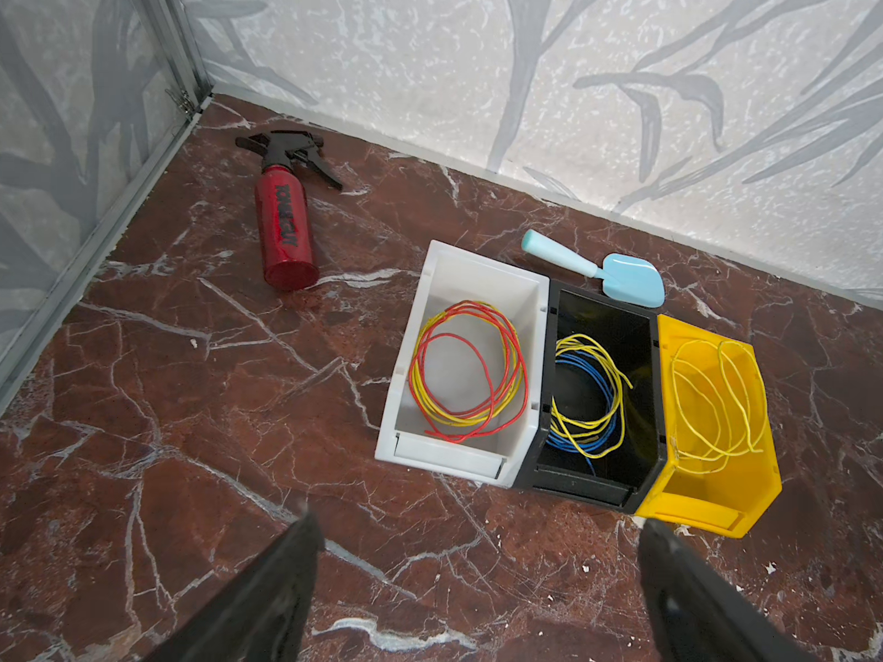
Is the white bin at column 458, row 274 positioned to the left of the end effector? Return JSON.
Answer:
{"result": true}
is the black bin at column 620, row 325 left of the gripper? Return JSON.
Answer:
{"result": false}
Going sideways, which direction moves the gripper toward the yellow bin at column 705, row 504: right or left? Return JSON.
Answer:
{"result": "right"}
